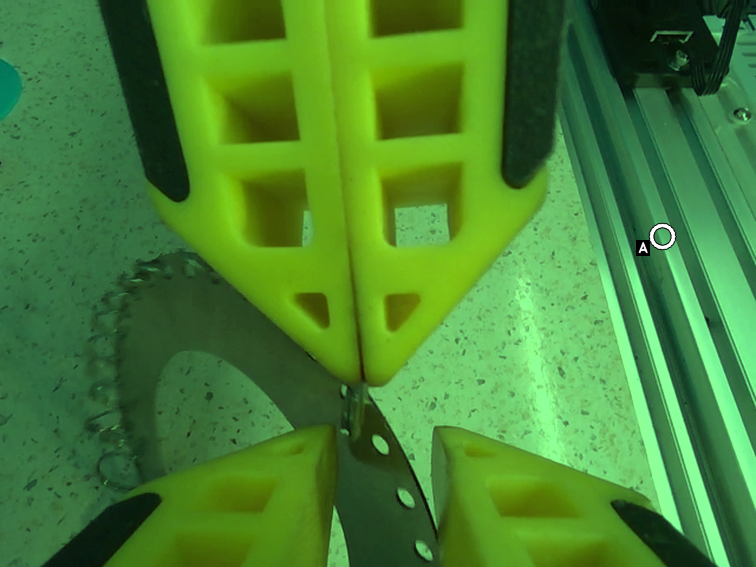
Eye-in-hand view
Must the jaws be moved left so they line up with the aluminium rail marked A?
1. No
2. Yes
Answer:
1
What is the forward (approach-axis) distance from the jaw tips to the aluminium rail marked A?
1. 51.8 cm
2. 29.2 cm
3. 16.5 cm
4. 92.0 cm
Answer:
3
